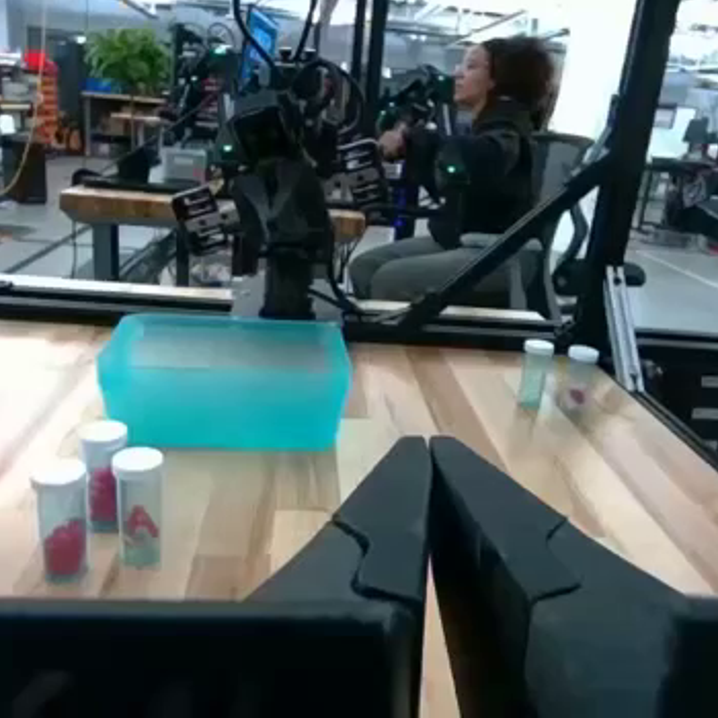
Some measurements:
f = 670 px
### If a tag for the gripper must sit beside it facing away from the white cap at 138,460, should it go on the gripper's left or right side? Format: JSON
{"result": "right"}

### Is the pixel column number of the white cap at 138,460 higher than that of the image's centre column? Format: JSON
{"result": "no"}

